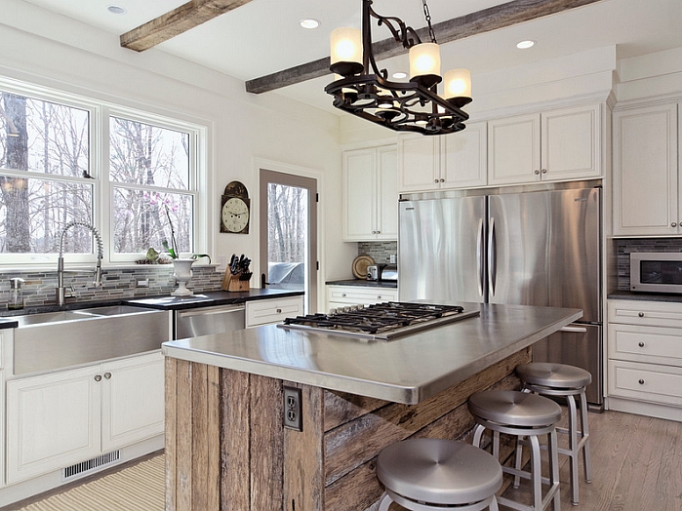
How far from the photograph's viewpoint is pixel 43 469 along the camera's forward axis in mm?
2476

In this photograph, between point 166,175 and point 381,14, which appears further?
point 166,175

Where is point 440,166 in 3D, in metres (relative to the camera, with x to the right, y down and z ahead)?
(0.90, -0.81, 4.35)

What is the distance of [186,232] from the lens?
13.4 feet

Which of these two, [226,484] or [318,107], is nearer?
[226,484]

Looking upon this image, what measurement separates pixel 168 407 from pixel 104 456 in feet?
4.80

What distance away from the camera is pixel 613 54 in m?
3.51

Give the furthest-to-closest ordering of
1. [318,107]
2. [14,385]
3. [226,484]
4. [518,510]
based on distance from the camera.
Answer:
[318,107]
[14,385]
[518,510]
[226,484]

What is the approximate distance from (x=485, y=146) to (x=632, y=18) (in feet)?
4.46

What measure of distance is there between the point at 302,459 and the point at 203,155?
322 cm

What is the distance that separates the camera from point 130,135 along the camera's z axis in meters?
3.69

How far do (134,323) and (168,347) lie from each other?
1.41 m

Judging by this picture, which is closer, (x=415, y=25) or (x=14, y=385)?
(x=14, y=385)

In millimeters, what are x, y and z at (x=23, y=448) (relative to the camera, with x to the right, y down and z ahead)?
(-1541, 937, 2411)

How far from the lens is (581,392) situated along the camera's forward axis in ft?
8.10

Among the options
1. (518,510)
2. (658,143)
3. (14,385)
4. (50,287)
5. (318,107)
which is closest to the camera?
(518,510)

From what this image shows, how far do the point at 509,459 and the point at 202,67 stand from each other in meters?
3.65

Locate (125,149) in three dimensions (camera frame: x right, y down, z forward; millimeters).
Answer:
(-1601, -787, 3662)

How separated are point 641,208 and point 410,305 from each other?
2.41m

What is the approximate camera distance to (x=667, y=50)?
11.8ft

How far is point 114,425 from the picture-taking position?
277 centimetres

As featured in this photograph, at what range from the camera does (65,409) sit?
2.57m

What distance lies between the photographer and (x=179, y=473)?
5.44 ft
